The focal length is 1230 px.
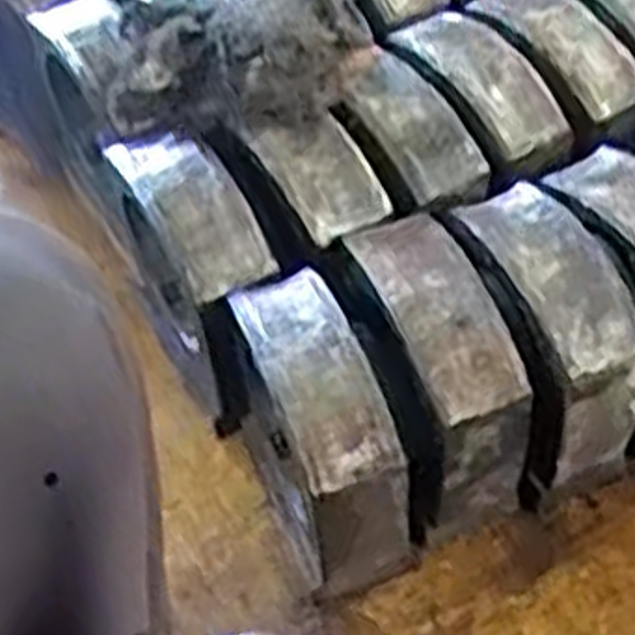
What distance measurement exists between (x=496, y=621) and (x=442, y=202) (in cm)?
28.4

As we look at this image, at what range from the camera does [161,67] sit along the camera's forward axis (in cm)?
85.3

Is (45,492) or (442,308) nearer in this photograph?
(45,492)

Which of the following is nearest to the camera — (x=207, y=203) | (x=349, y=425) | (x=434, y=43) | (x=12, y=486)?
(x=12, y=486)

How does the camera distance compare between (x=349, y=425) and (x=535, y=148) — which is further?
(x=535, y=148)

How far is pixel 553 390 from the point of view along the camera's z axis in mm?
747

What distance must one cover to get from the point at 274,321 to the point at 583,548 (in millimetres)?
273

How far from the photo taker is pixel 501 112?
0.863 meters

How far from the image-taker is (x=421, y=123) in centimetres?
84.6

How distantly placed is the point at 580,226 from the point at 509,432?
0.142 metres

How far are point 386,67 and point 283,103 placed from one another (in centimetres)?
10.2

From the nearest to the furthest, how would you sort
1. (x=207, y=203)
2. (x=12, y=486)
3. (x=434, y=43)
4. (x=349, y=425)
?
(x=12, y=486) < (x=349, y=425) < (x=207, y=203) < (x=434, y=43)

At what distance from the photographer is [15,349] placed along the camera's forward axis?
1.241ft

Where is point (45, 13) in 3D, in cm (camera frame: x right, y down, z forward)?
(-20.0, -22.4, 95.2)

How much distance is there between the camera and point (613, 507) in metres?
0.853

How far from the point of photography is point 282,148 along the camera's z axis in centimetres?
83.7

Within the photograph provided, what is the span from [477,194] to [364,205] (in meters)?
0.082

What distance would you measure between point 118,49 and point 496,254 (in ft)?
1.004

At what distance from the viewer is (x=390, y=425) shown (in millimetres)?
711

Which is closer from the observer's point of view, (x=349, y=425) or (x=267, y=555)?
(x=349, y=425)

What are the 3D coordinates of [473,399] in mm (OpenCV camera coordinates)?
(92, 48, 721)

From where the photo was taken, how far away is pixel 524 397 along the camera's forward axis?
0.733 meters

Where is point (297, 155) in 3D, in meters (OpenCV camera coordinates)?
(-0.013, -0.108, 0.835)
